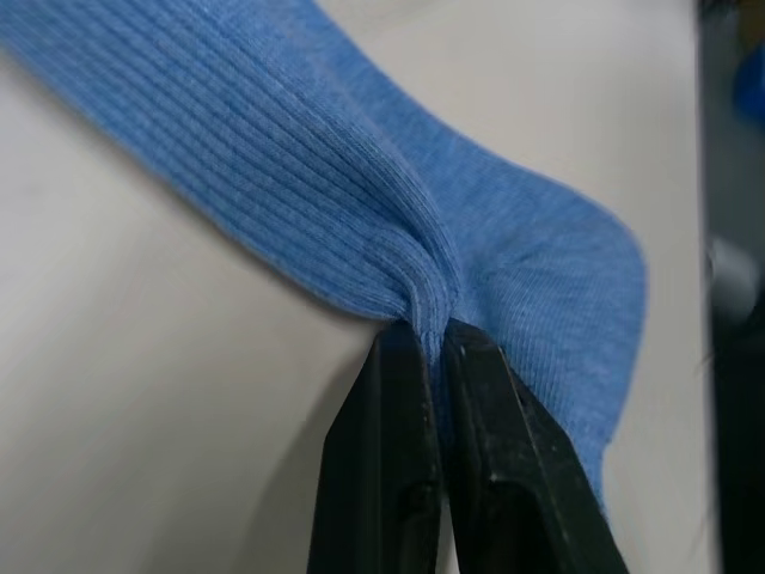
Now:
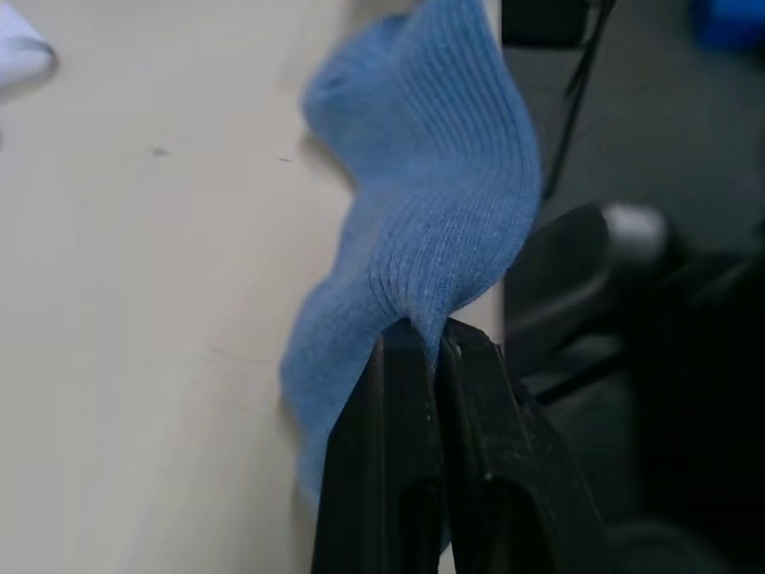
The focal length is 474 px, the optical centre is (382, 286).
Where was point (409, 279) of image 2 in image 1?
moved
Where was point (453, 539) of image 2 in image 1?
on the gripper
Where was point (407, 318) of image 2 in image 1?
on the gripper
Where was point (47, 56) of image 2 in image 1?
out of view
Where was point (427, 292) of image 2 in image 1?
moved
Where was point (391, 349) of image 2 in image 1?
on the gripper
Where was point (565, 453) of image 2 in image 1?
on the gripper
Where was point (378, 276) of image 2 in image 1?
moved
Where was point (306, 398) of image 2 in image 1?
hidden
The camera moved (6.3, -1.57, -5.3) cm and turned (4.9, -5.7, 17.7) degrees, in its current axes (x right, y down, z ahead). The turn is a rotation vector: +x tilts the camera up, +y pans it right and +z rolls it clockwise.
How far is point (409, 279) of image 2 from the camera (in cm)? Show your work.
Same point in image 1: it moved, so can't triangulate
Depth ≈ 9.2 cm
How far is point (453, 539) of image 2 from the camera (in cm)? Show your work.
Same point in image 1: it moves with the camera, so can't triangulate
Depth ≈ 6.3 cm
